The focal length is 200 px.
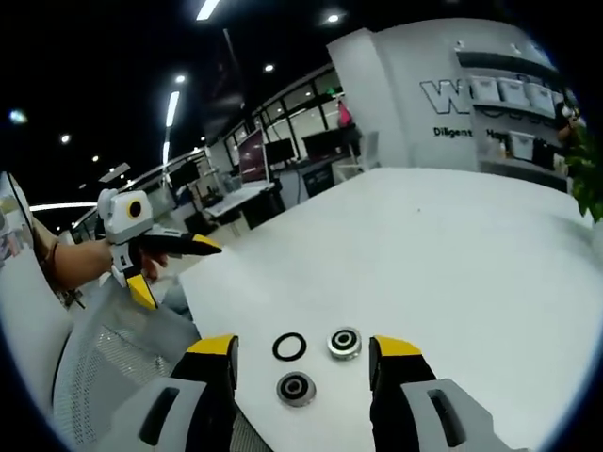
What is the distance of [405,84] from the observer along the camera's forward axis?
155.6cm

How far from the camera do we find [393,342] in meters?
0.086

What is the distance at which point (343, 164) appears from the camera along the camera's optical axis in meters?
2.265

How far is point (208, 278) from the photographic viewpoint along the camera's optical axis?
0.468 metres

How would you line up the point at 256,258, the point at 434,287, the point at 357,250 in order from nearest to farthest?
the point at 434,287 → the point at 357,250 → the point at 256,258

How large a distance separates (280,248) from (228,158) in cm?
453.9

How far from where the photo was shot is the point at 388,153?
205.1 cm

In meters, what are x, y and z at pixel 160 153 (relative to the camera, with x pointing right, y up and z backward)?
(-3.355, 1.981, -3.459)

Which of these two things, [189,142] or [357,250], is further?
[189,142]

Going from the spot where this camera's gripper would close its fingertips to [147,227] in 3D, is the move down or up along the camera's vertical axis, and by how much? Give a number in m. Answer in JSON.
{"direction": "up", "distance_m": 0.079}

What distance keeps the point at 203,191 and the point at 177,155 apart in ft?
5.014

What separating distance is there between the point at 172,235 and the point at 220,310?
177mm

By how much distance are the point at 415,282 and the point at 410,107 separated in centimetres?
237.4

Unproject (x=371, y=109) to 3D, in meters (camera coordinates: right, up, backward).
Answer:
(0.796, 1.527, -1.904)

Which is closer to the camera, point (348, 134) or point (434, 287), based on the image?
point (434, 287)

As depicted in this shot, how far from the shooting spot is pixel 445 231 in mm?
372

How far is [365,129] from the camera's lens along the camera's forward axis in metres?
2.099

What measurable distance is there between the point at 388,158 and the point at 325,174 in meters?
0.793

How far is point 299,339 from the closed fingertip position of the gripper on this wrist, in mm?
149

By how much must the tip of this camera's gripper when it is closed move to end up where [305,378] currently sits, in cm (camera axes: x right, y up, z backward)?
(-0.3, -9.0, -5.4)

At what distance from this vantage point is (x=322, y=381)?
0.187 meters

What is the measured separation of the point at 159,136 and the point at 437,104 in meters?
4.608

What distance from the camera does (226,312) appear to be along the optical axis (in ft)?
1.107

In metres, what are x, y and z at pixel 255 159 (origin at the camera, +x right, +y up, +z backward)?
(-0.205, 0.334, -0.779)

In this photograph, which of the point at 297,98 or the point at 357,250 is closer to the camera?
the point at 357,250

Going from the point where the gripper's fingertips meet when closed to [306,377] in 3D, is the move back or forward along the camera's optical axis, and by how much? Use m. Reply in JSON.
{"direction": "forward", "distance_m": 0.055}

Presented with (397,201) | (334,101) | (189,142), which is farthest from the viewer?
(189,142)
